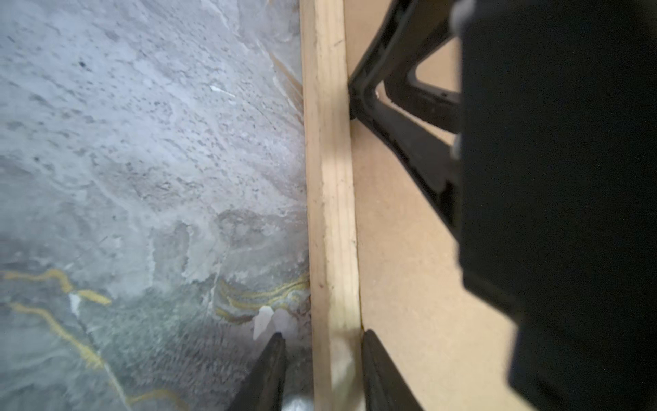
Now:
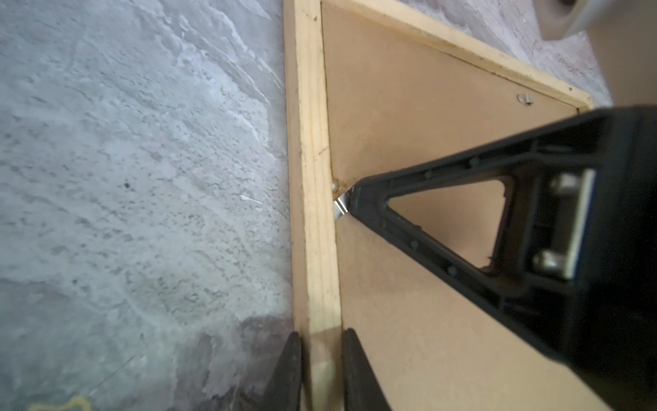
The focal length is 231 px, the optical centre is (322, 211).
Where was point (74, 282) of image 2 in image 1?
[35, 159]
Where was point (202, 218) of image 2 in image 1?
[169, 106]
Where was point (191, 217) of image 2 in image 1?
[157, 104]
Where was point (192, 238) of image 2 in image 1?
[160, 126]
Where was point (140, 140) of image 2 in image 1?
[92, 16]
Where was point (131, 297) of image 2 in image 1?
[99, 180]
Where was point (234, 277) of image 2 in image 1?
[208, 169]
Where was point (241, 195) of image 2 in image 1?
[211, 86]
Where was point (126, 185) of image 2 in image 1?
[81, 64]
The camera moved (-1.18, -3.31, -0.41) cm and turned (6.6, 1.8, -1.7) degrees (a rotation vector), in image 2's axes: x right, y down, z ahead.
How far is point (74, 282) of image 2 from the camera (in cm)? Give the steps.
In image 1: (35, 159)
Lens distortion: small
Corrected for the turn = (35, 159) rotated by (-6.6, -1.8, 1.7) degrees = (24, 176)
Parallax in y = 176 − 282 = -106 px
Pixels from centre = 176 − 211 = -35 px
Depth = (focal length × move down − pixels from centre × move ahead) / parallax = (231 × (-3.31) − (-35) × (-0.41)) / (-106) = (-764.61 − 14.35) / (-106) = -778.96 / (-106) = 7.3 cm
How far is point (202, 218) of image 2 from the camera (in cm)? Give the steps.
In image 1: (169, 106)
Lens distortion: small, but non-square pixels can throw off triangulation
Estimated depth ≈ 9.8 cm
